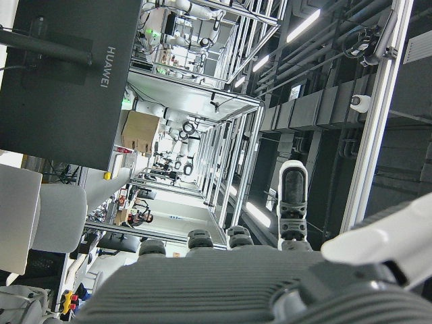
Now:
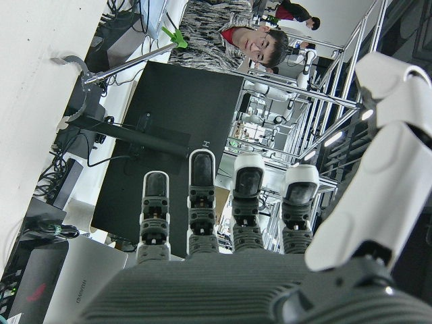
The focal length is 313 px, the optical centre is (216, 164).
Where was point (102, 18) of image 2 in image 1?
out of view
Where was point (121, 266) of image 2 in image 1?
[36, 187]
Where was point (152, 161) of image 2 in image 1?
[53, 72]
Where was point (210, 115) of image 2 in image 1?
[112, 18]
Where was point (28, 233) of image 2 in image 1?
out of view
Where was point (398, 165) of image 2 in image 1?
out of view
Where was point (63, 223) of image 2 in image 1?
out of view
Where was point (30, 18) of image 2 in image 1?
out of view
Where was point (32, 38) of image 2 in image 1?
out of view
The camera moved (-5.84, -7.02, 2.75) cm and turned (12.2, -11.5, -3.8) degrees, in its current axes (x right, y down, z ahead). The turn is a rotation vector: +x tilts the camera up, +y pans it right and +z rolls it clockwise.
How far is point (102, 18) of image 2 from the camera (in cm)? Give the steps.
Same point in image 1: out of view, so can't triangulate
Estimated depth: about 83.1 cm
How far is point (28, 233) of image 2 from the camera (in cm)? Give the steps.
Same point in image 1: out of view, so can't triangulate
Estimated depth: about 76.7 cm
